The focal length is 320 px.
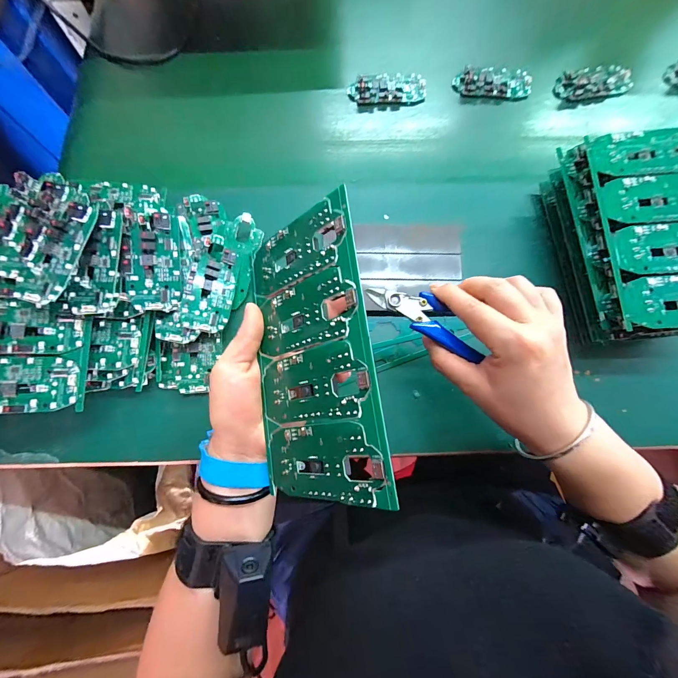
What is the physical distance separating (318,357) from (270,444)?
3.17 inches

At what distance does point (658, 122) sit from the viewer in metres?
0.42

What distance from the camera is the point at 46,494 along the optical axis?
488mm

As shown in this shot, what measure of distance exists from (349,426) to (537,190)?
367 millimetres

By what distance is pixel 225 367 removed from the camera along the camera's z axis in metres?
0.23

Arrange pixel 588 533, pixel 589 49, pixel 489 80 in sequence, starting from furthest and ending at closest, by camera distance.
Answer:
pixel 589 49 → pixel 489 80 → pixel 588 533

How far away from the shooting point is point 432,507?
39.8 cm

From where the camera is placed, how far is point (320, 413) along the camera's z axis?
0.20 m

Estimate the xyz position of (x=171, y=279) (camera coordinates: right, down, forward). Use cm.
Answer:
(-15.6, -5.5, 30.1)

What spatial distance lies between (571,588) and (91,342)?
1.298ft

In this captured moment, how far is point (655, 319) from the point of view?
268 millimetres

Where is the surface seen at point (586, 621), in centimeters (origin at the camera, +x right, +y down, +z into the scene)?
(12.7, 14.5, 16.5)

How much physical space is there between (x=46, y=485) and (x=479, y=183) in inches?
29.30

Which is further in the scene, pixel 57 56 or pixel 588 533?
pixel 57 56

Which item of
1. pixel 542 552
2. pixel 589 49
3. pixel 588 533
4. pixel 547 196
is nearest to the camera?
pixel 542 552

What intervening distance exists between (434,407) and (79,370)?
0.33 meters

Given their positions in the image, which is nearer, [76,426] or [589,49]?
[76,426]

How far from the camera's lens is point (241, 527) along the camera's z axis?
0.24m

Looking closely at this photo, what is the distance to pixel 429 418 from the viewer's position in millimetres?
323

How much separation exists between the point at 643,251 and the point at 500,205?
0.15 metres

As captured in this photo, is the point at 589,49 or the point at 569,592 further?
the point at 589,49

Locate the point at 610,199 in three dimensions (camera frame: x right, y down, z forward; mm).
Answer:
(242, -125, 287)

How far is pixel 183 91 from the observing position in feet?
1.73
